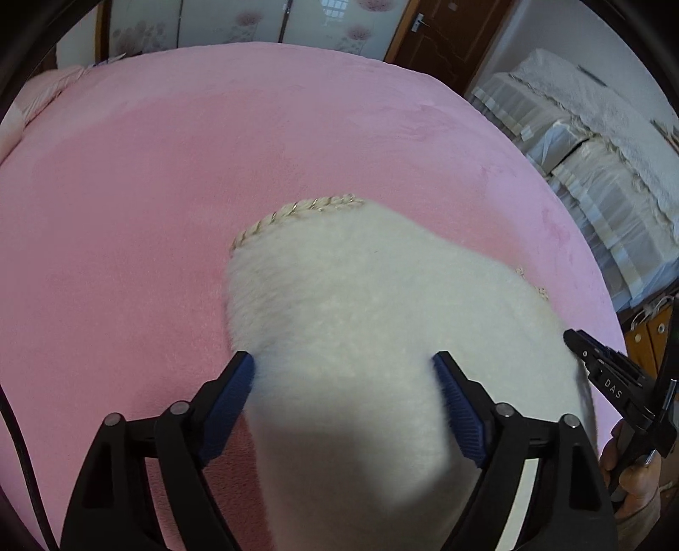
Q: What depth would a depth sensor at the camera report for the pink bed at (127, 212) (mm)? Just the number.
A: 164
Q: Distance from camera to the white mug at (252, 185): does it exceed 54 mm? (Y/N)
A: not found
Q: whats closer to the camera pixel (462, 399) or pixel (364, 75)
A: pixel (462, 399)
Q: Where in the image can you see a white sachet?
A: not in view
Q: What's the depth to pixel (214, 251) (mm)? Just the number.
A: 170
